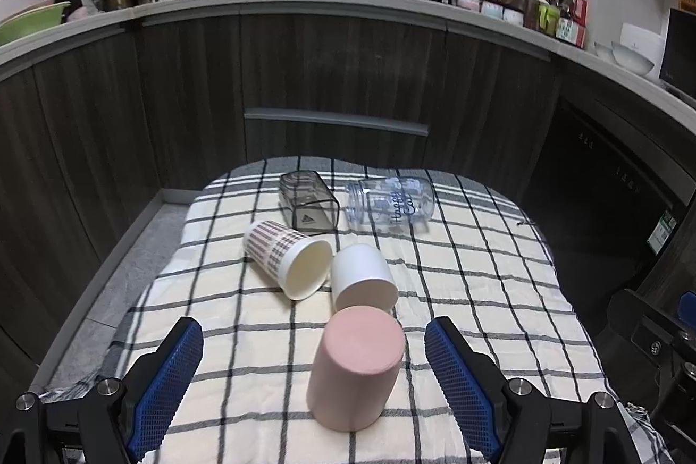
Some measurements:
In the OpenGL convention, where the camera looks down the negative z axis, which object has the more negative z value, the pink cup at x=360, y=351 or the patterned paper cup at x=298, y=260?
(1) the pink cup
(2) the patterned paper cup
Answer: 2
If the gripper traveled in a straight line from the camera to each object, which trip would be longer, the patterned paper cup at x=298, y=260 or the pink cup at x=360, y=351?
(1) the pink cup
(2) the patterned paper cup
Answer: 2
